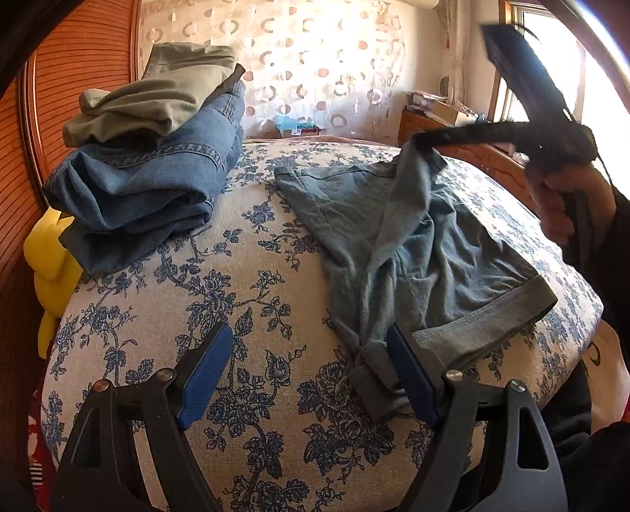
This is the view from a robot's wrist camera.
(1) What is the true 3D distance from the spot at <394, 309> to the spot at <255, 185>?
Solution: About 0.204 m.
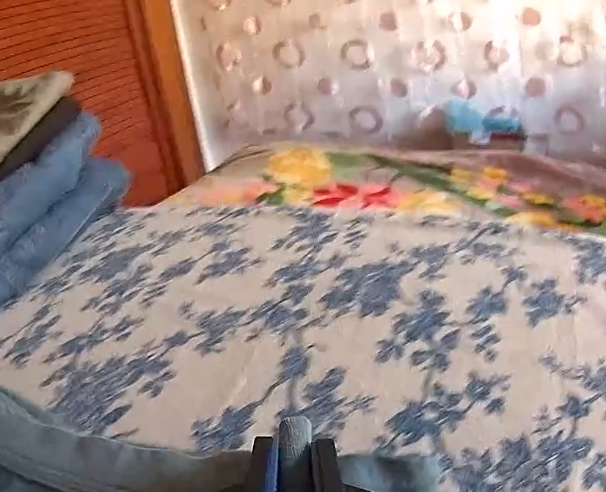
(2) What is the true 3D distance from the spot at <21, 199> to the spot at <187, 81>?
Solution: About 2.151 m.
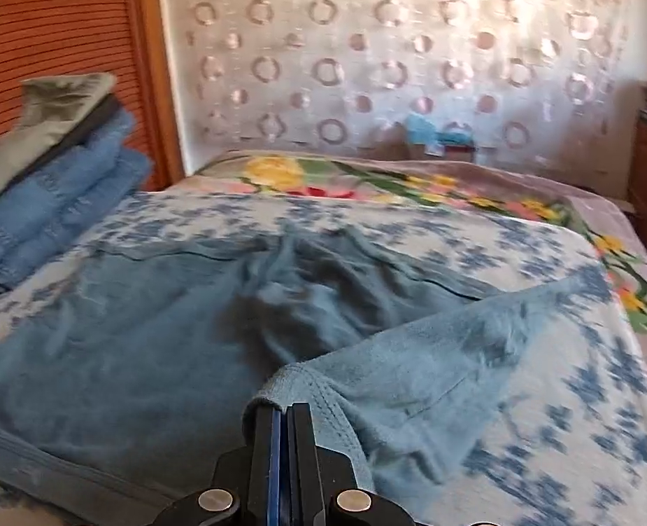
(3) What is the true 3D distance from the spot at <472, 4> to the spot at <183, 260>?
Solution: About 2.017 m.
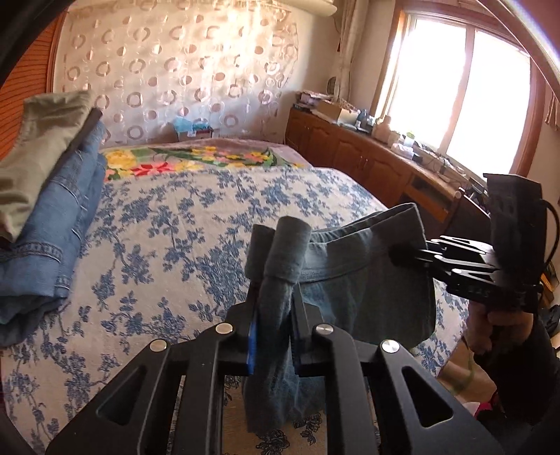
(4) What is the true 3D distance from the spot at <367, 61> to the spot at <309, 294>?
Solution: About 2.420 m.
